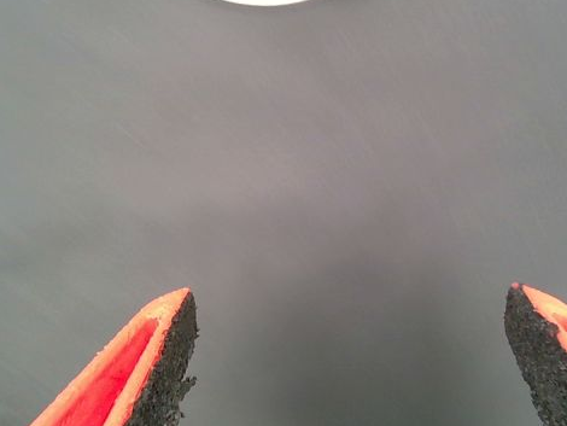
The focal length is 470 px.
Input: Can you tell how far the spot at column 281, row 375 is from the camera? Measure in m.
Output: 0.216 m
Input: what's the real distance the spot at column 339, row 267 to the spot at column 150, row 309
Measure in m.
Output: 0.130 m
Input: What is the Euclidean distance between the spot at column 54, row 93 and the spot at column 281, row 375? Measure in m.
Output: 0.163 m
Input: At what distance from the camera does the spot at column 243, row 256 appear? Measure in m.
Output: 0.212 m
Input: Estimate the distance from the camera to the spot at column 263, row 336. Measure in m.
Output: 0.215 m
